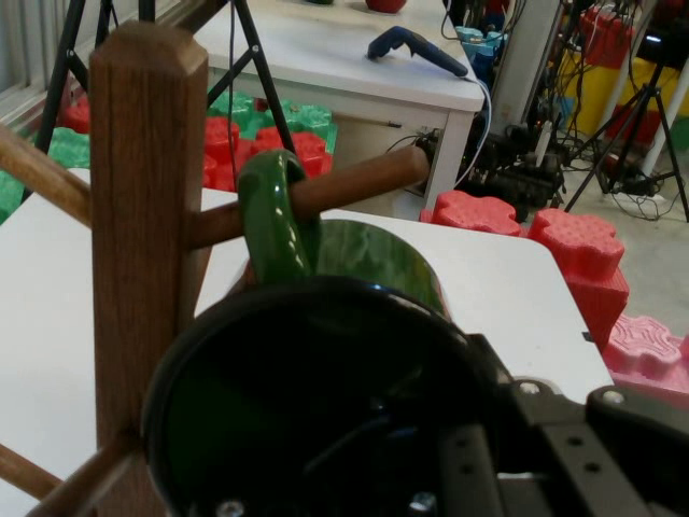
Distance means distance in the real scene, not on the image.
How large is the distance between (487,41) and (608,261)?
6.669 ft

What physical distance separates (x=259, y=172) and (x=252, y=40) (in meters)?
0.785

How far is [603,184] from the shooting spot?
8.009 feet

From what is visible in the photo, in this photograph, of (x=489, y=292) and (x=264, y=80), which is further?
(x=264, y=80)

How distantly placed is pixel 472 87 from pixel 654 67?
207.8cm

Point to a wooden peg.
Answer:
[350,185]

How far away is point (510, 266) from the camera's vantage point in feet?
2.435

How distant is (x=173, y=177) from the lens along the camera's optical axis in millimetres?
151

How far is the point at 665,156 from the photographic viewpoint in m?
2.984

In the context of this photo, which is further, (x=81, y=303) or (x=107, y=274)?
(x=81, y=303)

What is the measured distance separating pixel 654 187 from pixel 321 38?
161.4cm

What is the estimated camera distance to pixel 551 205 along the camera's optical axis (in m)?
2.302

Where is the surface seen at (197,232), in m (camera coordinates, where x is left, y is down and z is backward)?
(0.037, -0.007, -0.166)

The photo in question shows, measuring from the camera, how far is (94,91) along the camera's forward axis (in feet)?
0.472

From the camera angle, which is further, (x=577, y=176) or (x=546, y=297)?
(x=577, y=176)

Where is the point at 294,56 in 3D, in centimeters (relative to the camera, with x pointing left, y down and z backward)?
(10.5, -41.9, -135.6)

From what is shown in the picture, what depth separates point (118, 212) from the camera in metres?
0.157

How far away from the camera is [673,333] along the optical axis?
179.2cm
